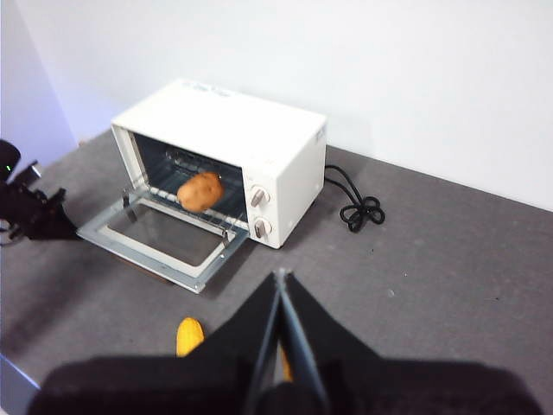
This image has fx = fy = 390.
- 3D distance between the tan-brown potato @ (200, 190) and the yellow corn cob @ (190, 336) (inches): 9.7
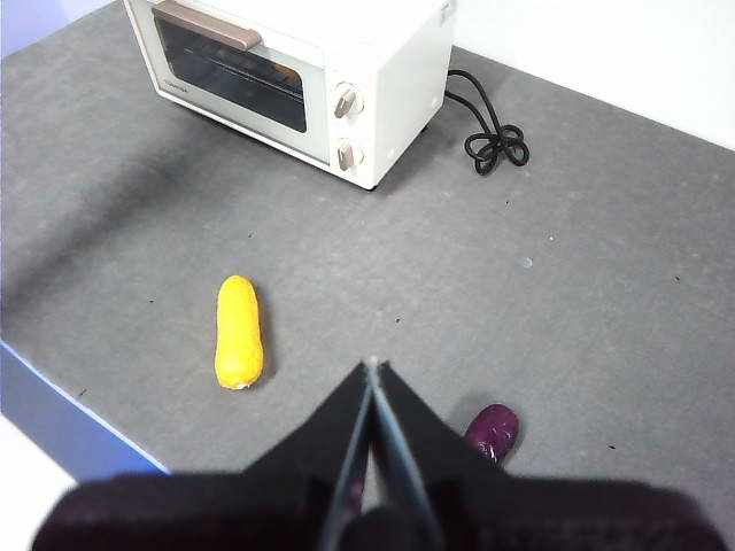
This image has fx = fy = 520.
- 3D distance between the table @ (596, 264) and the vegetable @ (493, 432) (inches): 11.1
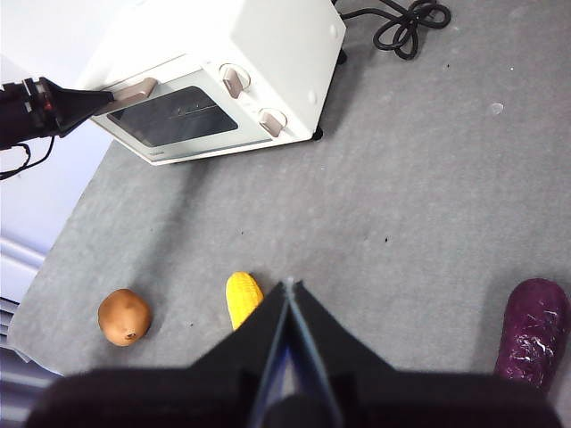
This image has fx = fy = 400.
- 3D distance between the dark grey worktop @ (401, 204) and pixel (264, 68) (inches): 8.5
